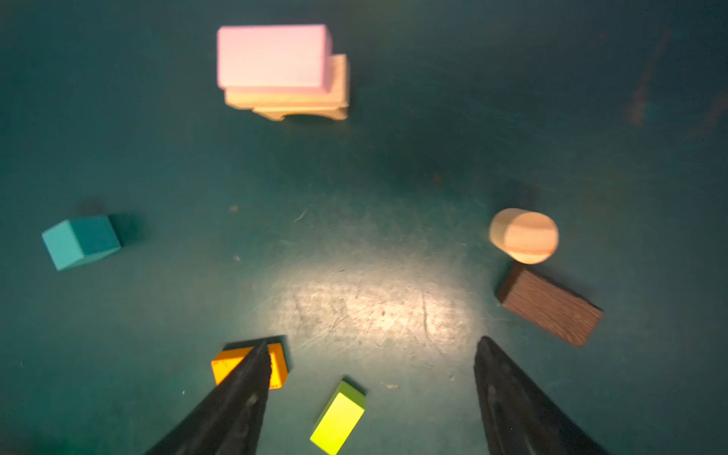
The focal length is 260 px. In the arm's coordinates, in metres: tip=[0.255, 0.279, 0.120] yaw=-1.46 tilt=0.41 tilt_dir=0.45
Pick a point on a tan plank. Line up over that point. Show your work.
Tan plank: pixel (339, 79)
Spot straight below the gripper: (383, 265)
Gap right in the picture ~ -0.023 m
Gap up in the picture ~ 0.118 m
Picture right, in the arm's axes = (cos(yaw), sin(yaw)) = (cos(-1.46), sin(-1.46)) = (0.111, -0.994)
Picture up, in the arm's axes = (-sin(yaw), cos(yaw)) = (0.994, 0.111)
Move = gap right * picture right + gap up * picture up = -0.023 * (0.111, -0.994) + 0.118 * (0.994, 0.111) = (0.115, 0.036) m
Target = tip + move = (0.255, 0.279) + (0.115, 0.036) = (0.370, 0.315) m
Distance to move = sqrt(0.115**2 + 0.036**2) = 0.121 m
Lined up before moving (within 0.02 m)? 0.121 >= 0.02, so no
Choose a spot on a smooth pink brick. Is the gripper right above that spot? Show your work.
Smooth pink brick: pixel (271, 57)
Spot straight below the gripper: (383, 265)
Gap right in the picture ~ -0.060 m
Gap up in the picture ~ 0.126 m
Picture right, in the arm's axes = (cos(yaw), sin(yaw)) = (cos(-1.46), sin(-1.46)) = (0.111, -0.994)
Picture up, in the arm's axes = (-sin(yaw), cos(yaw)) = (0.994, 0.111)
Move = gap right * picture right + gap up * picture up = -0.060 * (0.111, -0.994) + 0.126 * (0.994, 0.111) = (0.119, 0.074) m
Target = tip + move = (0.255, 0.279) + (0.119, 0.074) = (0.374, 0.353) m
Distance to move = sqrt(0.119**2 + 0.074**2) = 0.140 m
Lined up (within 0.02 m)? 0.140 >= 0.02, so no
